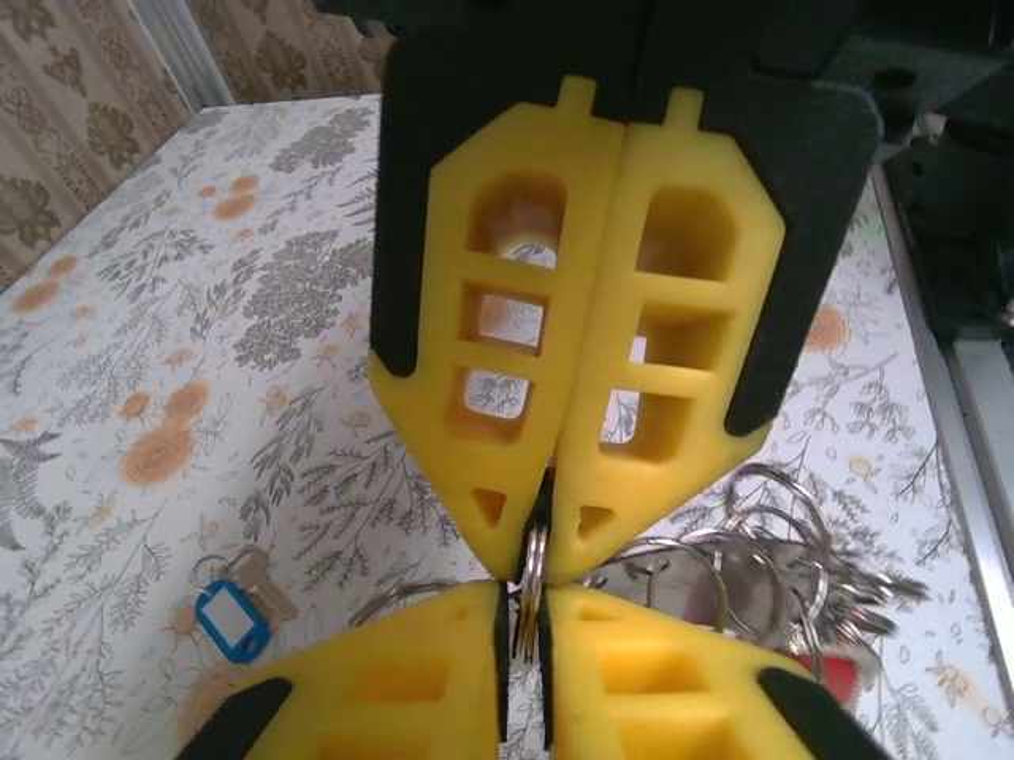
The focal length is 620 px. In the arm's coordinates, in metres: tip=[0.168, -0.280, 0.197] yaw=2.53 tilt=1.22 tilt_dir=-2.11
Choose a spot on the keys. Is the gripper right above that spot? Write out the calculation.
Keys: at (761, 556)
Going straight down, the gripper lands at: (524, 606)
Error right in the image ≈ 0.072 m
Error up in the image ≈ 0.084 m
Image right, in the arm's axes = (cos(yaw), sin(yaw)) = (cos(2.53), sin(2.53)) = (-0.819, 0.574)
Image up, in the arm's axes = (-sin(yaw), cos(yaw)) = (-0.574, -0.819)
Move = error right × image right + error up × image up = 0.072 × (-0.819, 0.574) + 0.084 × (-0.574, -0.819) = (-0.107, -0.027) m
New position = tip + move = (0.168, -0.280) + (-0.107, -0.027) = (0.061, -0.307) m
Length of the move = √((-0.107)² + (-0.027)²) = 0.110 m
Lined up (within 0.02 m)? 0.110 ≥ 0.02, so no
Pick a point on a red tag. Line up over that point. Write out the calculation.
Red tag: at (840, 673)
Going straight down, the gripper lands at: (524, 606)
Error right in the image ≈ 0.091 m
Error up in the image ≈ 0.039 m (measured parallel to the ground, though from here the point appears below the landing spot)
Image right, in the arm's axes = (cos(yaw), sin(yaw)) = (cos(2.53), sin(2.53)) = (-0.819, 0.574)
Image up, in the arm's axes = (-sin(yaw), cos(yaw)) = (-0.574, -0.819)
Move = error right × image right + error up × image up = 0.091 × (-0.819, 0.574) + 0.039 × (-0.574, -0.819) = (-0.097, 0.020) m
New position = tip + move = (0.168, -0.280) + (-0.097, 0.020) = (0.071, -0.260) m
Length of the move = √((-0.097)² + 0.020²) = 0.099 m
Lined up to begin with (within 0.02 m)? 0.099 ≥ 0.02, so no
